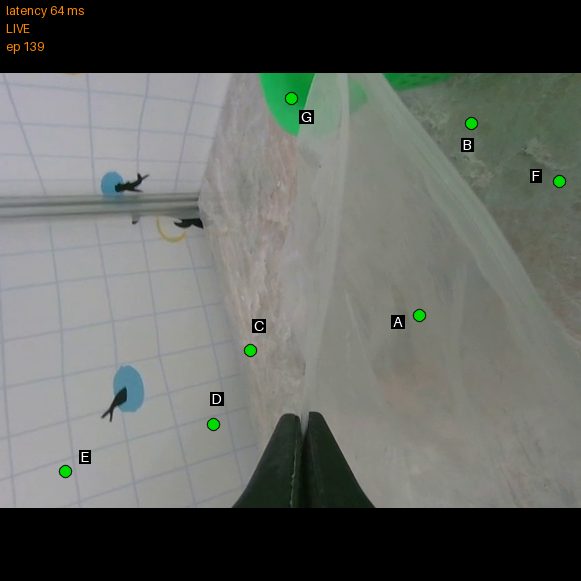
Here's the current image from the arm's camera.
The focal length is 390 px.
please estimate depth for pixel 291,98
229 millimetres.
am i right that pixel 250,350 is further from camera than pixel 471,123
Yes.
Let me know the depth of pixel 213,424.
721 millimetres.
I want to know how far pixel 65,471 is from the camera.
611 millimetres.
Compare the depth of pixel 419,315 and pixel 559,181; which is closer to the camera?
Pixel 559,181.
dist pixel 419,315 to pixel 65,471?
629 millimetres.
